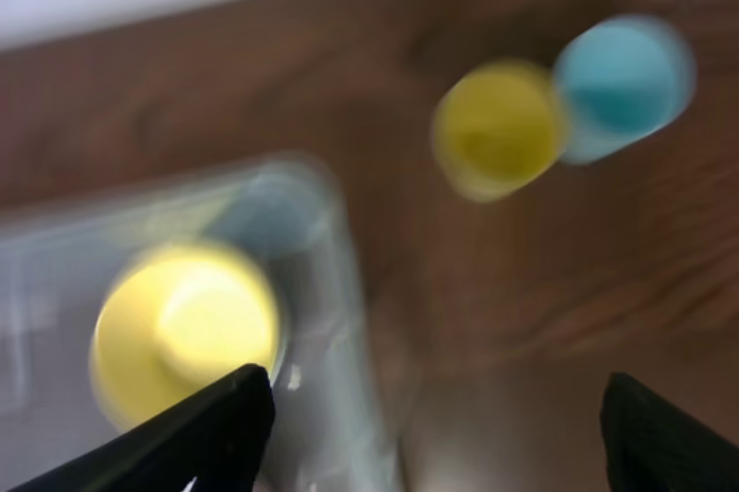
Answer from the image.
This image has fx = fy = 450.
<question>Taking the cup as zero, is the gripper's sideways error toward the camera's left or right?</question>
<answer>Left</answer>
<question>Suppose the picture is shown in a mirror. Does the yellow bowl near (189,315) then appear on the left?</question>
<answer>No</answer>
